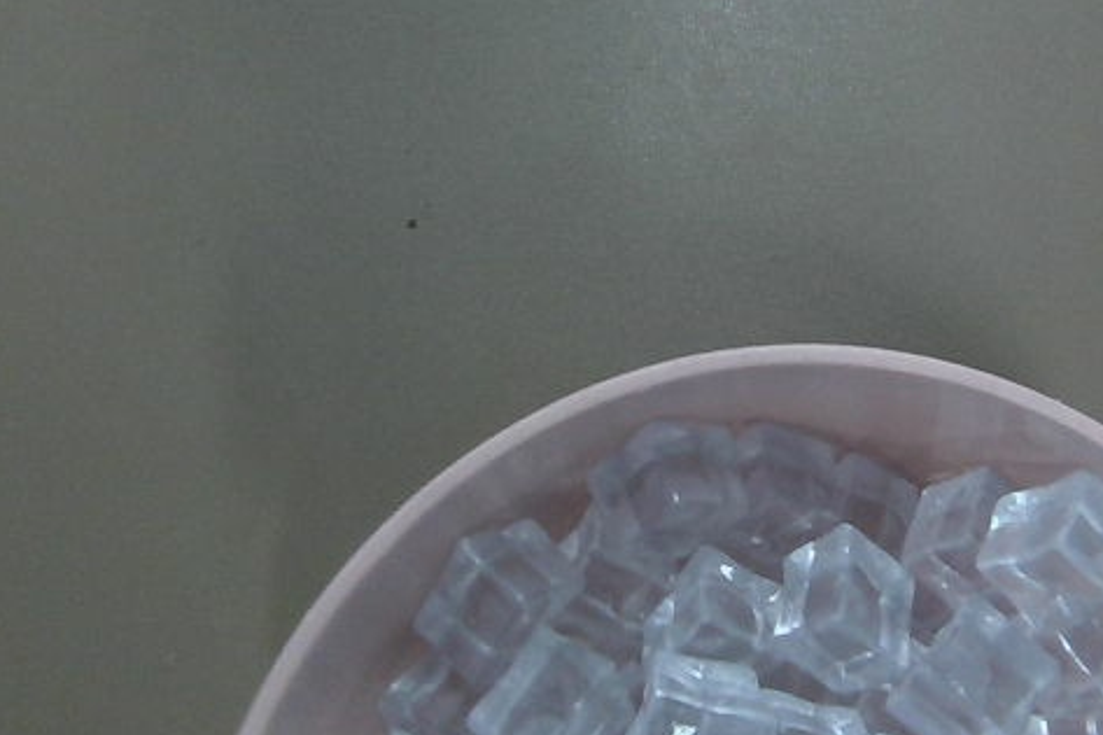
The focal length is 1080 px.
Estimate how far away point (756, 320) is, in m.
0.287
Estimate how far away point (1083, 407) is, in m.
0.289
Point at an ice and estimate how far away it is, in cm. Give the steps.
Pixel: (847, 596)
Edge pixels: (839, 691), (847, 526)
Span in the image = √((847 - 839)² + (691 - 526)²) = 165 px
Actual span ≈ 3.3 cm
Distance = focal length · actual span / span in the image = 1080 · 3.3 / 165 = 21.6 cm
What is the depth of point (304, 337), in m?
0.279
